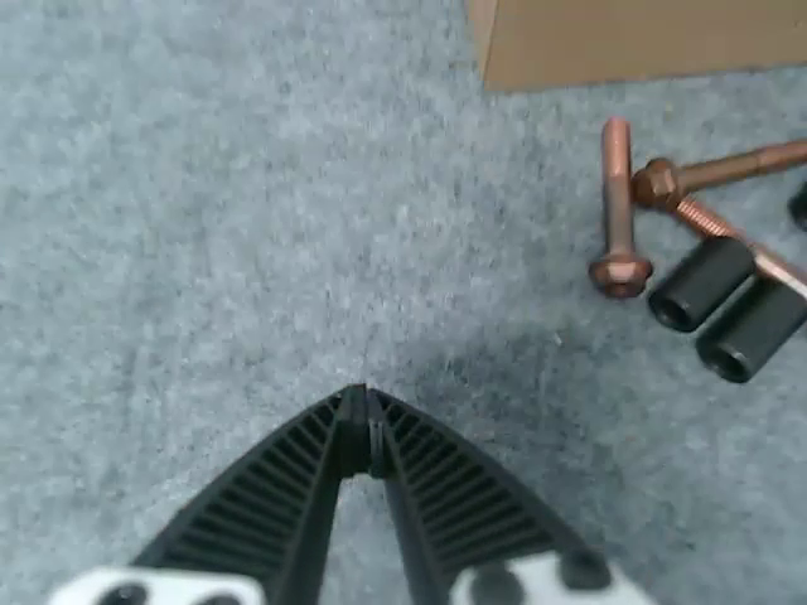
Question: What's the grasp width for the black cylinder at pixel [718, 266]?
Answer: 0.018 m

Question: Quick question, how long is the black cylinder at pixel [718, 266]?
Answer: 0.038 m

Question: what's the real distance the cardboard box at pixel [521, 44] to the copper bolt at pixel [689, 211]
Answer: 0.087 m

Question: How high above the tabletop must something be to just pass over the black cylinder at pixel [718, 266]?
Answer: 0.017 m

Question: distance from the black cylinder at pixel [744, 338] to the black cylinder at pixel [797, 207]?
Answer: 0.064 m

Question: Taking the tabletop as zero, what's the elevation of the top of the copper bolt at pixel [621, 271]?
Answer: 0.017 m

